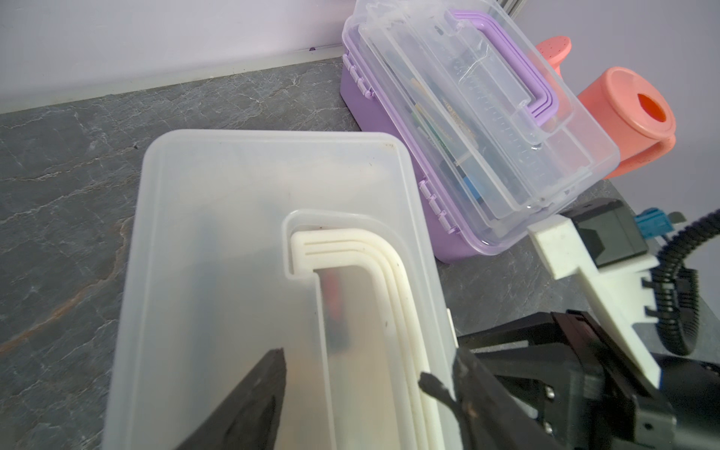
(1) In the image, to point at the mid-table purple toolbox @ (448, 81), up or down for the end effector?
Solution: up
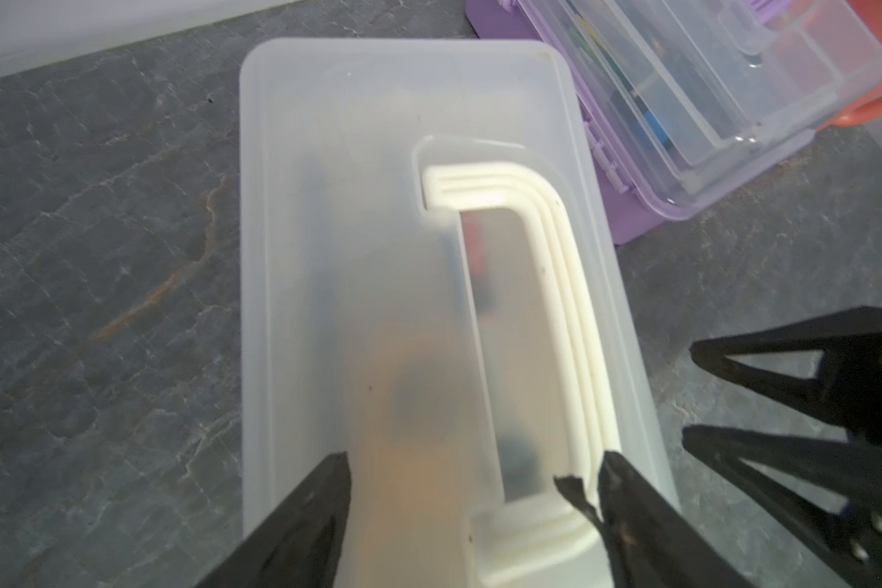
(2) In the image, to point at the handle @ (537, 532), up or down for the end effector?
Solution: down
